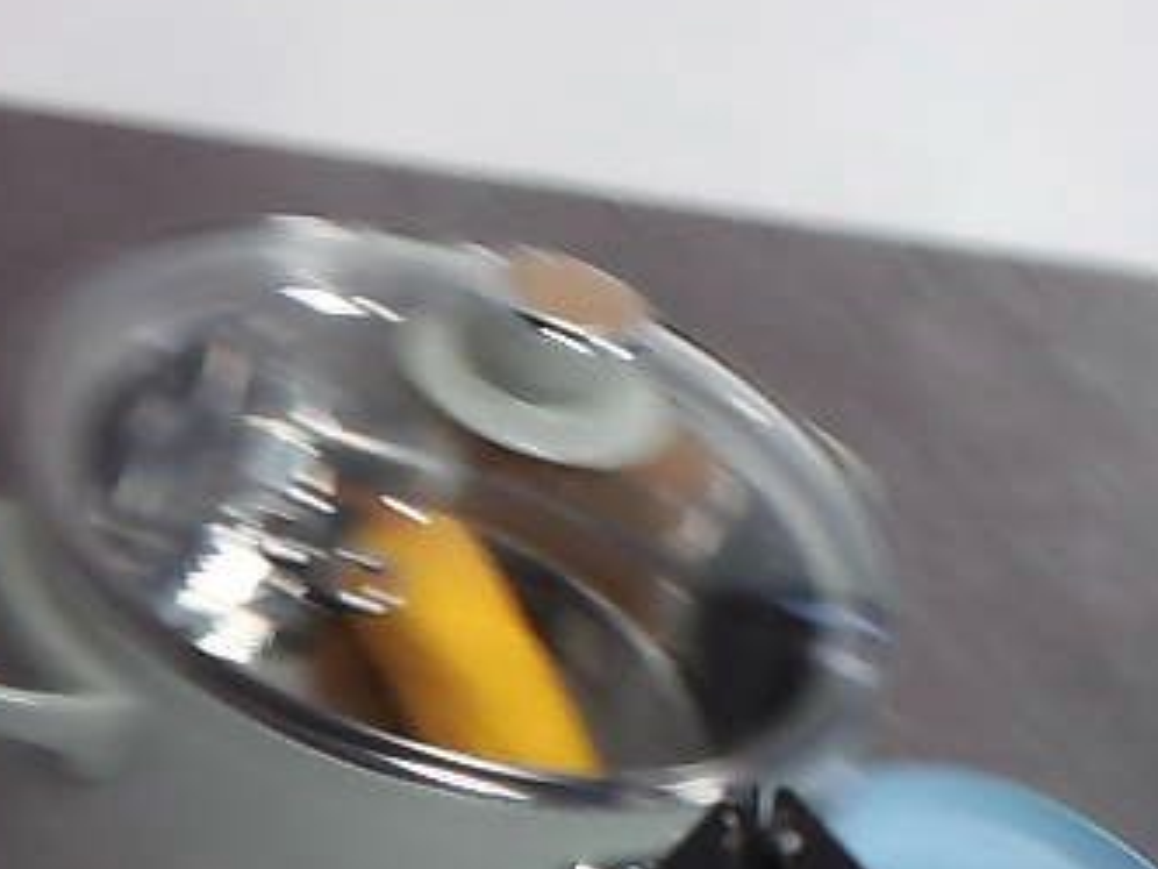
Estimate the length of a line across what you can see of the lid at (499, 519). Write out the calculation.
Actual size ~ 23.6 cm
Opposite edges: (23, 452), (883, 574)
Apparent size = sqrt((883 - 23)**2 + (574 - 452)**2) = 869 px
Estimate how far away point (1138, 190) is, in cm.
121.0
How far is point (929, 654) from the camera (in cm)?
69.2
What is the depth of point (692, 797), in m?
0.357
